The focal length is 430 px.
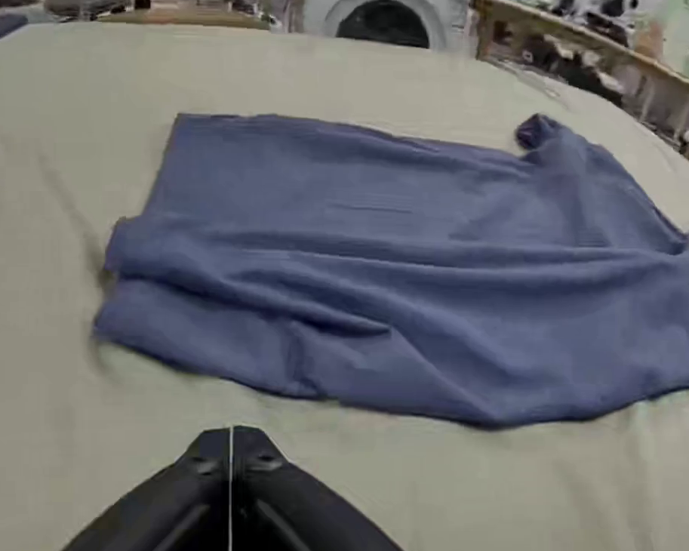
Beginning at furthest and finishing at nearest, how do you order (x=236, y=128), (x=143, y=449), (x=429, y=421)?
(x=236, y=128), (x=429, y=421), (x=143, y=449)

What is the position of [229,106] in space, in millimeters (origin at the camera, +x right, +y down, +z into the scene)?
(-127, -197, 458)

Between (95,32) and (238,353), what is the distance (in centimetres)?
87.6

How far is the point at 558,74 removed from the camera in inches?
154.94

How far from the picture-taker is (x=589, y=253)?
35.8 centimetres

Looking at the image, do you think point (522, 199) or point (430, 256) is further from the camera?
point (522, 199)

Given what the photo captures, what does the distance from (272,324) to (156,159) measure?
0.665 feet

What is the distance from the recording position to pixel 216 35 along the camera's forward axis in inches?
30.44

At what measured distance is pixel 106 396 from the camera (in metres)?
0.177

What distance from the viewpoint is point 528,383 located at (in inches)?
9.98

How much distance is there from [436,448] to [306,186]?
22.2 cm

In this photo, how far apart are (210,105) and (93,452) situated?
406 millimetres

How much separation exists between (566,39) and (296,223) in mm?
1689

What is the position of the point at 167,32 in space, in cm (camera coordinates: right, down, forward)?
(-34.5, -51.2, 74.3)

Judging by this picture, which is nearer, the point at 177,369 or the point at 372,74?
the point at 177,369

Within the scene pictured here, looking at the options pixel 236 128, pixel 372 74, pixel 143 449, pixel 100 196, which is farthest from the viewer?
pixel 372 74

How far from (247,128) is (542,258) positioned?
288 mm

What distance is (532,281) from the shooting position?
1.028 feet

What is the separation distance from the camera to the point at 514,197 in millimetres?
404

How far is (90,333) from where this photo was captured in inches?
7.83

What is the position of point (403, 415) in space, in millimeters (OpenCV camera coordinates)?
(33, 73, 221)

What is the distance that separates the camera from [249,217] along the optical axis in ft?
0.973

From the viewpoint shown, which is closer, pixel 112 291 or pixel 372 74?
pixel 112 291
